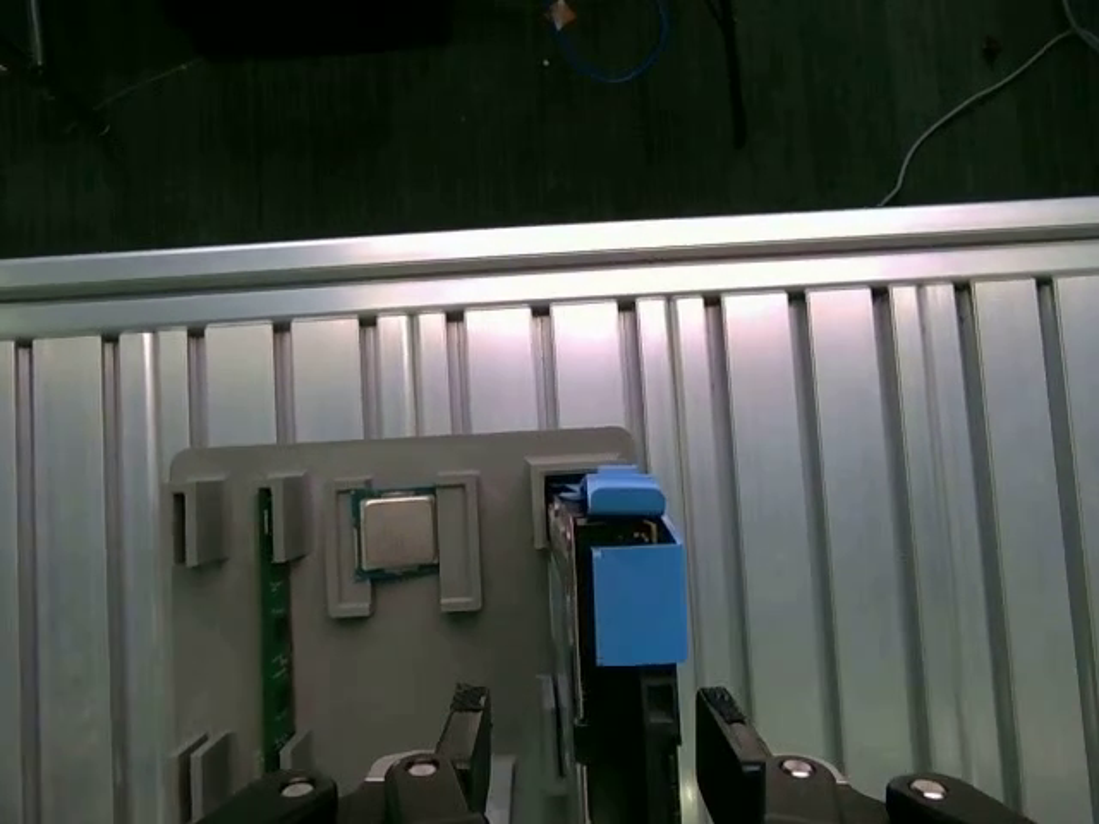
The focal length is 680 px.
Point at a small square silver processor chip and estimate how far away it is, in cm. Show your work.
Location: (395, 522)
Edges: (359, 533), (435, 533)
Span in the image = 435 − 359 = 76 px
Physical span ≈ 3.1 cm
Depth = focal length × physical span ÷ span in the image = 680 × 3.1 ÷ 76 = 27.7 cm
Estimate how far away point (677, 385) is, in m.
0.31
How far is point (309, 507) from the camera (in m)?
0.29
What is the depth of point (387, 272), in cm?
30.9
